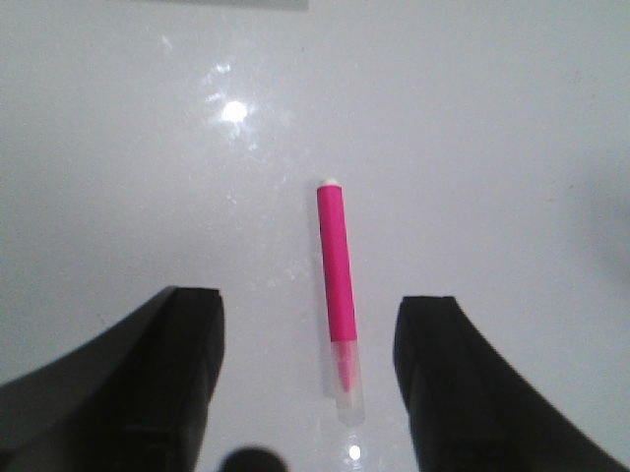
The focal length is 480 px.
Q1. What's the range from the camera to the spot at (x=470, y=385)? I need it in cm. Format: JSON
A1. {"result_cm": 8.2}

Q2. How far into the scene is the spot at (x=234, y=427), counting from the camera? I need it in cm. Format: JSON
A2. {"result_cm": 26.7}

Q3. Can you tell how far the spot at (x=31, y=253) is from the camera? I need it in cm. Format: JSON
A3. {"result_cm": 28.8}

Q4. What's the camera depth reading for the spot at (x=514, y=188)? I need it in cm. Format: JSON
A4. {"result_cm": 30.8}

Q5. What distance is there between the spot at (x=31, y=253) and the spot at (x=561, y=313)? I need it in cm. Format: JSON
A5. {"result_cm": 31.6}

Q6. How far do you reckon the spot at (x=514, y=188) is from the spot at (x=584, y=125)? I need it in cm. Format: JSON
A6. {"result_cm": 6.7}

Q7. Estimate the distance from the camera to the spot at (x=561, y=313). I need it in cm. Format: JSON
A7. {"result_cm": 28.9}

